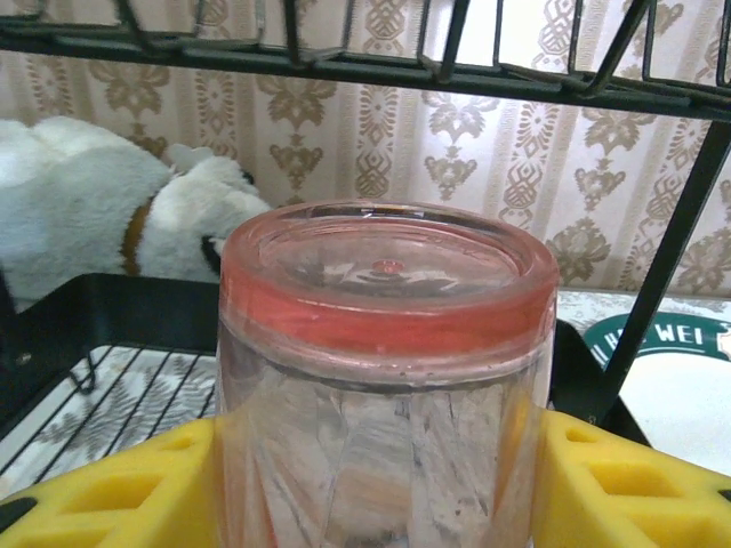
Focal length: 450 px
### How far is point (126, 113) away from point (661, 321)? Use inches. Round it. Number only.
18

### Point (307, 331) is it farther from camera than point (131, 126)? Return a boolean.
false

### Which is closer to where the photo was taken from, point (126, 113) or point (661, 321)?
point (661, 321)

